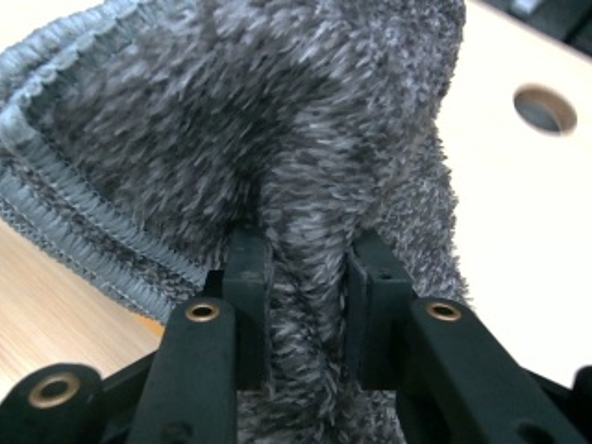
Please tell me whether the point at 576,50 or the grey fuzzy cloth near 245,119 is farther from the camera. the point at 576,50
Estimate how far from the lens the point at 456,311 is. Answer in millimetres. approximately 73 mm
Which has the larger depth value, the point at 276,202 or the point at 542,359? the point at 542,359
